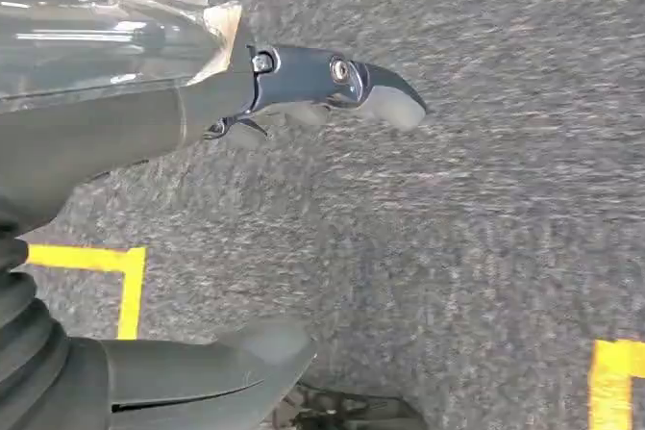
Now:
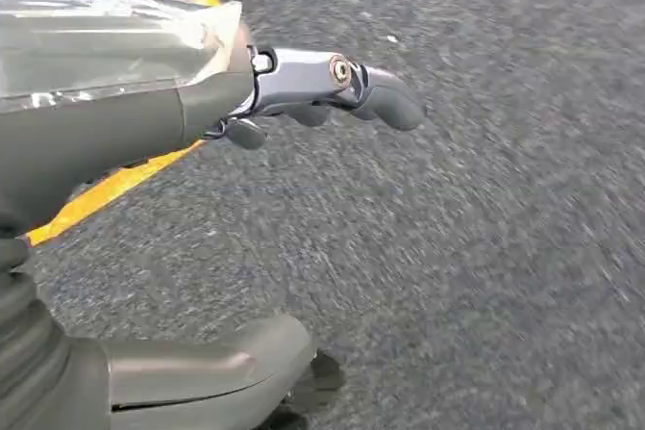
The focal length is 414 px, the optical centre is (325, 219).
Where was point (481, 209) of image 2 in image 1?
[622, 258]
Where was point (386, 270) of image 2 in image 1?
[493, 313]
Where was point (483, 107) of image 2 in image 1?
[640, 134]
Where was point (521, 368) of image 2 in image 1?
out of view
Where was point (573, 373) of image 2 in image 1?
out of view
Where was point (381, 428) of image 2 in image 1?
out of view
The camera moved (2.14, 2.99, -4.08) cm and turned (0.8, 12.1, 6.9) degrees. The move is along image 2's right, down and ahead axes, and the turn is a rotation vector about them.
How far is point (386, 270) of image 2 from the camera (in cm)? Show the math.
Match in image 1: (493, 313)
Lens distortion: small
Without the rotation = (493, 313) rotated by (-0.8, -12.1, -6.9) degrees = (408, 299)
Disparity in y = 299 − 270 = 29 px
Pixels from centre = 299 − 219 = 80 px
Depth = (focal length × move down − pixels from centre × move ahead) ÷ disparity = (414 × 2.99 − 80 × (-4.08)) ÷ 29 = (1237.86 − (-326.4)) ÷ 29 = 1564.26 ÷ 29 = 53.9 cm
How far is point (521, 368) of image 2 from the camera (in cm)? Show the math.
Match in image 1: out of view, so can't triangulate
Depth ≈ 52.0 cm
